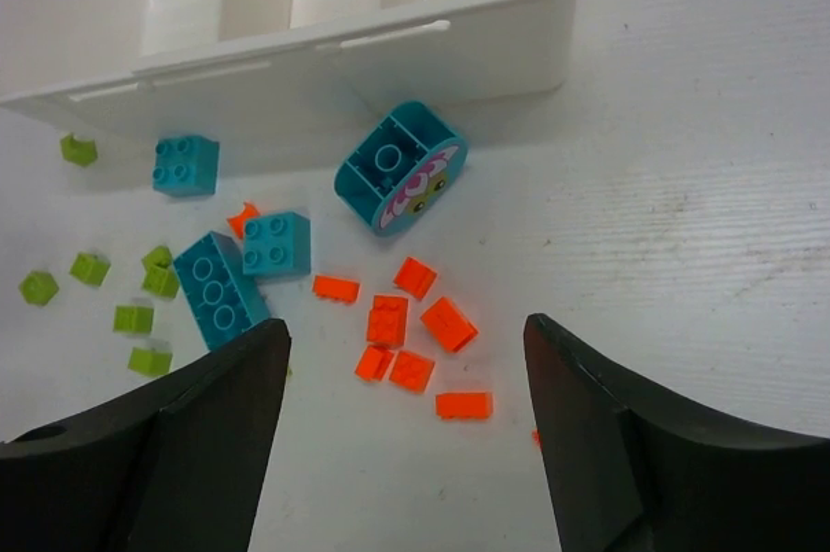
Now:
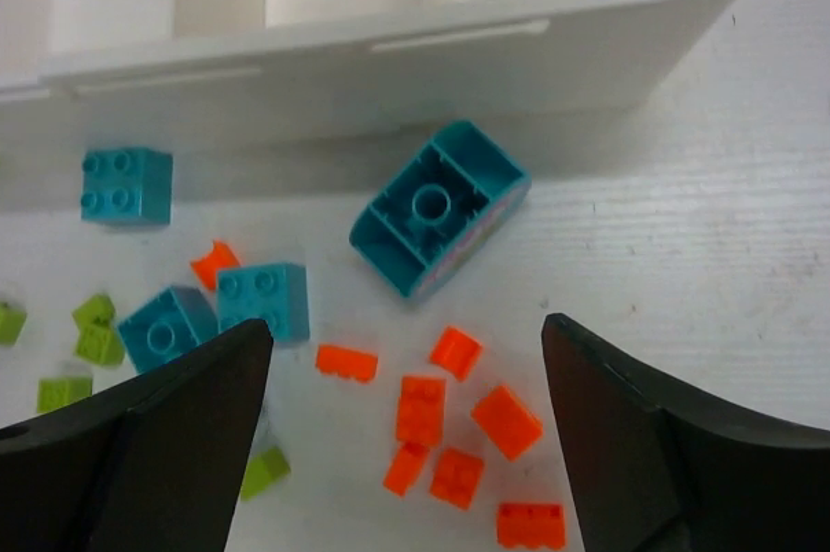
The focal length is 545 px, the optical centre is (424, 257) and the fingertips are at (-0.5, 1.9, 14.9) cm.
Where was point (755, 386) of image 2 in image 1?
[639, 294]
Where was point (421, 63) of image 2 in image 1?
[375, 56]
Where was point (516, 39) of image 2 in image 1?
[431, 36]
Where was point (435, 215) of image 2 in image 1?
[391, 165]
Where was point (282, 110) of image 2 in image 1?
[291, 98]
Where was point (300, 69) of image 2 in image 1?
[296, 61]
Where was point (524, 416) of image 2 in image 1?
[461, 322]
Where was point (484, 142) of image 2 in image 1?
[429, 114]
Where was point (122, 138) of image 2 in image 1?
[184, 128]
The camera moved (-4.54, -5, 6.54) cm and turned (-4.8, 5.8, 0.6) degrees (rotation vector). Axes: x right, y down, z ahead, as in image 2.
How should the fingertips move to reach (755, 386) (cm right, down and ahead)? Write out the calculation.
Same point in image 1: (639, 294)
Lens distortion: small
Corrected for the turn = (639, 294) rotated by (4.8, -5.8, -0.6) degrees = (577, 246)
Disparity in x = 577 - 755 = -178 px
Pixels from centre = 577 - 424 = 153 px
Depth = (focal length × move right - pixels from centre × move ahead) / disparity = (545 × (-4.54) - 153 × 6.54) / (-178) = (-2474.3 - 1000.62) / (-178) = -3474.92 / (-178) = 19.5 cm
Right of the camera ≈ 12.0 cm
Down from the camera ≈ 4.7 cm
From the fingertips = (right, down, depth) - fingertips = (12.0, 4.7, 19.5) - (-0.5, 1.9, 14.9) = (12.5, 2.8, 4.6) cm
Between the fingers? no
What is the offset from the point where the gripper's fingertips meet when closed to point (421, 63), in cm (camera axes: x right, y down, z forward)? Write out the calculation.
Same point in image 1: (375, 56)
Lens distortion: small
Corrected for the turn = (375, 56) rotated by (4.8, -5.8, -0.6) degrees = (313, 0)
Disparity in x = 313 - 421 = -108 px
Pixels from centre = 313 - 424 = -111 px
Depth = (focal length × move right - pixels from centre × move ahead) / disparity = (545 × (-4.54) - (-111) × 6.54) / (-108) = (-2474.3 - (-725.94)) / (-108) = -1748.36 / (-108) = 16.2 cm
Right of the camera = (x - centre x) × depth / focal length = (421 - 424) × 16.2 / 545 = -0.1 cm
Down from the camera = (y - centre y) × depth / focal length = (63 - 257) × 16.2 / 545 = -5.8 cm
From the fingertips = (right, down, depth) - fingertips = (-0.1, -5.8, 16.2) - (-0.5, 1.9, 14.9) = (0.4, -7.7, 1.3) cm
Between the fingers? no
